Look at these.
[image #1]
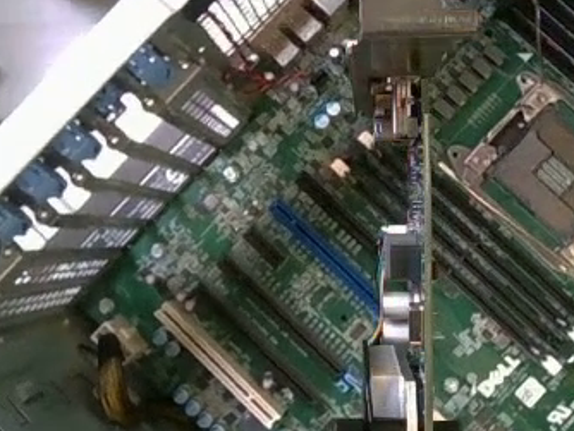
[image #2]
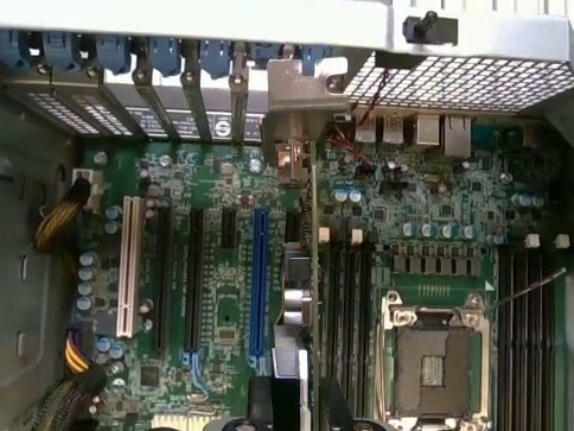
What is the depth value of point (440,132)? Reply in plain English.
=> Somewhere near 29.4 cm.
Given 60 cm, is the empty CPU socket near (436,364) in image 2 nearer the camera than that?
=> yes
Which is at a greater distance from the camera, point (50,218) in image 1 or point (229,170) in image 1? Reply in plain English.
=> Point (229,170) in image 1 is further away.
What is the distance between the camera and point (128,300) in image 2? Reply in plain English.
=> It's 27.9 cm away.
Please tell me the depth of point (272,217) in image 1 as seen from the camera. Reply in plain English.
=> It's about 37.4 cm away.
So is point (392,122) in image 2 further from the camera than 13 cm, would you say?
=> yes
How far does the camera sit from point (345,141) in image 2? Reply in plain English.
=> Maybe 30.4 cm.
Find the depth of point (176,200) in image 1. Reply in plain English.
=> Around 38.4 cm.
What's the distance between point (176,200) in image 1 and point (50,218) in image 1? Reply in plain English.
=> That's roughly 11.4 cm.
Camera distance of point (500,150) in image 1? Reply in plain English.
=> Depth: 35.6 cm.
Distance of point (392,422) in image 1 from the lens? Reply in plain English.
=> Close to 12.5 cm.
